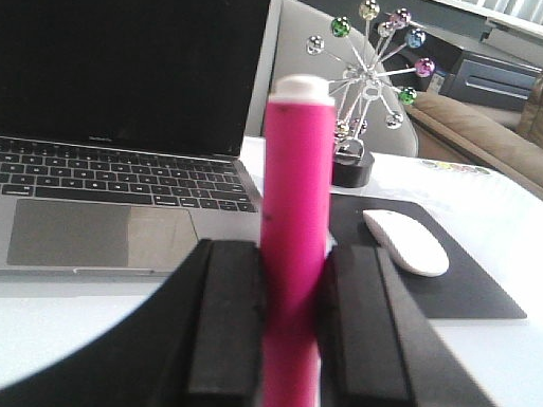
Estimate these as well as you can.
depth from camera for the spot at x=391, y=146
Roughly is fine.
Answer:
34 inches
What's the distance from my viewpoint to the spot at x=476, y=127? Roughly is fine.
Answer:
57 inches
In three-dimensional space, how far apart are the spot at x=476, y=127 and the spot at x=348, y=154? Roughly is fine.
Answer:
37 inches
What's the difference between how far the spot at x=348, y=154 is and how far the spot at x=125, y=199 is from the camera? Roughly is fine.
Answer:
7 inches
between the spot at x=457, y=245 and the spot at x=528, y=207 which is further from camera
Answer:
the spot at x=528, y=207
